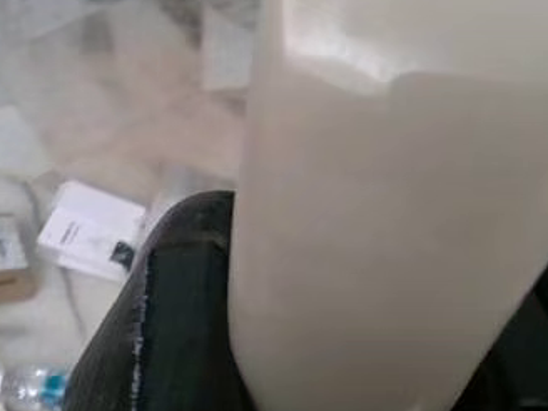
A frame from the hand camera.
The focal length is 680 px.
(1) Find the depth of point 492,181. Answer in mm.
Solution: 67 millimeters
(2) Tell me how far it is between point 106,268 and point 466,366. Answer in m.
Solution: 0.873 meters
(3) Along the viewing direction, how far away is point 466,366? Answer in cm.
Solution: 6.7 centimeters
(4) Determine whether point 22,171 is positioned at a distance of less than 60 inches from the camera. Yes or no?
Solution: yes
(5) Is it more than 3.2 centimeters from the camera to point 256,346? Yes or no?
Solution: yes
